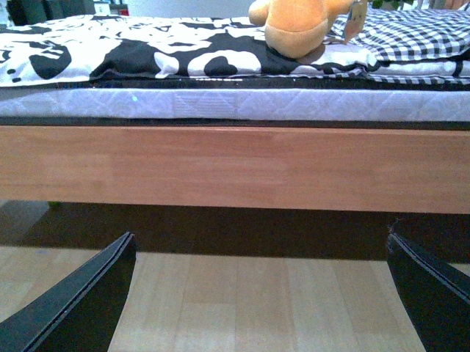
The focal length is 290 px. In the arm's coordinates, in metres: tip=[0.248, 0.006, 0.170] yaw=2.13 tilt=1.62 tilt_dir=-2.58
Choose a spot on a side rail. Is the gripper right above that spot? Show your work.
Side rail: at (235, 169)
Going straight down, the gripper lands: below the picture
Offset right in the picture ≈ -0.014 m
Offset up in the picture ≈ 0.417 m
Picture right, in the arm's axes = (cos(yaw), sin(yaw)) = (cos(2.13), sin(2.13)) = (-0.531, 0.848)
Picture up, in the arm's axes = (-sin(yaw), cos(yaw)) = (-0.848, -0.531)
Move = offset right × picture right + offset up × picture up = -0.014 × (-0.531, 0.848) + 0.417 × (-0.848, -0.531) = (-0.346, -0.233) m
Target = tip + move = (0.248, 0.006) + (-0.346, -0.233) = (-0.098, -0.227) m
Length of the move = √((-0.346)² + (-0.233)²) = 0.417 m
Lined up (within 0.02 m)? 0.417 ≥ 0.02, so no
